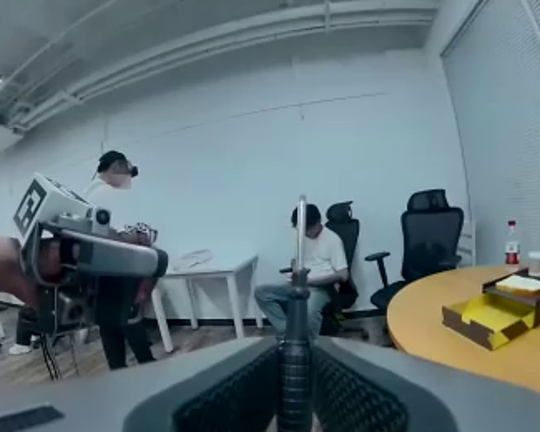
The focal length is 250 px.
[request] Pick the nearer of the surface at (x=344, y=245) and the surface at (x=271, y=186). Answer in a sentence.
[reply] For the surface at (x=344, y=245) versus the surface at (x=271, y=186), closer to the camera is the surface at (x=344, y=245).
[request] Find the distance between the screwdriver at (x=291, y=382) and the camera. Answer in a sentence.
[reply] From where the picture was taken, the screwdriver at (x=291, y=382) is about 0.10m away.
